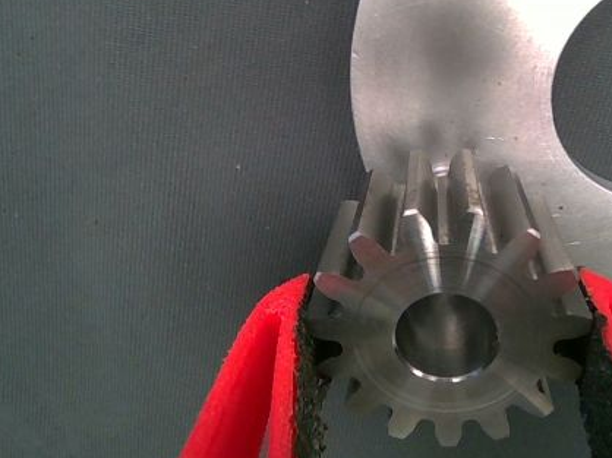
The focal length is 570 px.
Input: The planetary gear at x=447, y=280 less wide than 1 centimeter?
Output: No.
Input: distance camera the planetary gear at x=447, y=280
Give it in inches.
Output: 3.2 inches.
